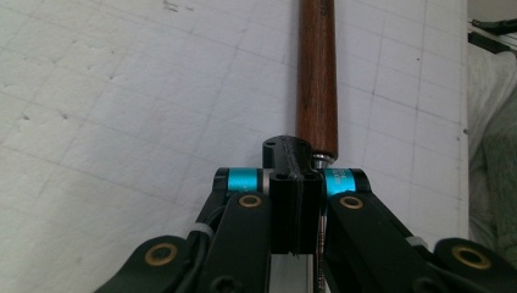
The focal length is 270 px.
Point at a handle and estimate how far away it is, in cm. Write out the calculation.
Location: (316, 105)
Edge pixels: (297, 80), (335, 79)
Apparent size = sqrt((335 - 297)^2 + (80 - 79)^2) = 38 px
Physical size ≈ 1.7 cm
Distance = focal length * physical size / apparent size = 270 * 1.7 / 38 = 12.1 cm
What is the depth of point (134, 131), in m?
0.110
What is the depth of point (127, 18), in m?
0.127
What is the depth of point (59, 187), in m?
0.099
